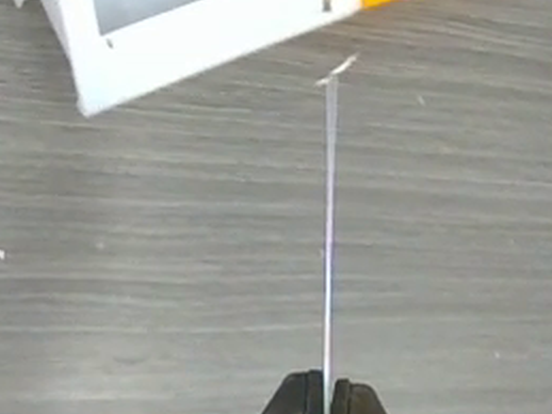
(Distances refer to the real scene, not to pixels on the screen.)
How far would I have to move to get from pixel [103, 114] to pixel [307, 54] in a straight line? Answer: 9.2 cm
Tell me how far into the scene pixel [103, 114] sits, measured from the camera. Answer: 36.8 cm
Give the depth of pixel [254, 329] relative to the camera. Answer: 37.8 cm
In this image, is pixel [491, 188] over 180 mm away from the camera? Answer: yes
